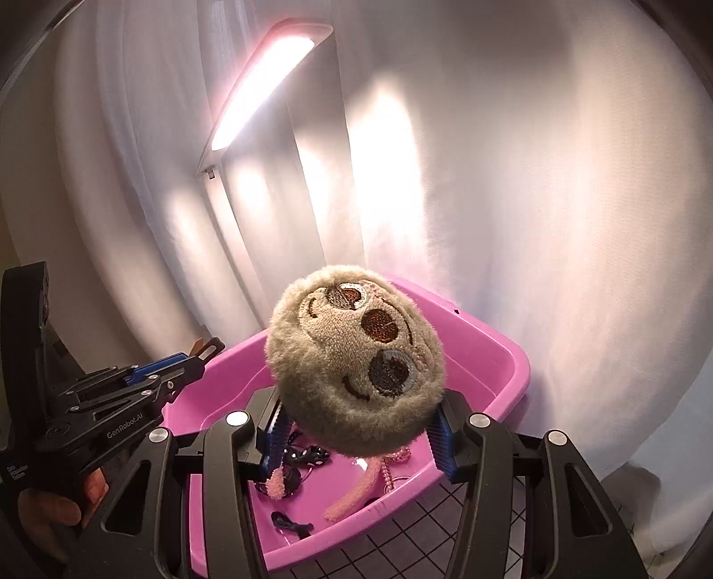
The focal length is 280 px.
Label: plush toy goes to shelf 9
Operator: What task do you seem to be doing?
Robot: Picking up or placing a plush toy
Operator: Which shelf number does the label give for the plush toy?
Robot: The label gives shelf 9 for the plush toy.
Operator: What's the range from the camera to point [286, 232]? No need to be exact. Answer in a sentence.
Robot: The range from the camera to point [286, 232] is 47 cm.
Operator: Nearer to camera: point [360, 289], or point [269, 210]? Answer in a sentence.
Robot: Measured from the camera, the closer of point [360, 289] and point [269, 210] is point [360, 289].
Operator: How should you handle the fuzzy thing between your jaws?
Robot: Grip it gently but firmly, without over-squeezing
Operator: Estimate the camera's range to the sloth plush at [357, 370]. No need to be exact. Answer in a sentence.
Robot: Measured from the camera, the sloth plush at [357, 370] is 8 cm away.
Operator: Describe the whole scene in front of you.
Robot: A fuzzy plush with an embroidered sloth-like face is held between two dark gripper jaws above a pink plastic tub. A few small dark and pink items lie in the tub, and another black gripper is held by a hand on the left. Behind it all are pale curtains and a bright lamp.
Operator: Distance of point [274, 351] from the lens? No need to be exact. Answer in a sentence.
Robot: The z-distance from the camera to point [274, 351] is 9 cm.
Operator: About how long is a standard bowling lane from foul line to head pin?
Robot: About 18 metres (60 feet)
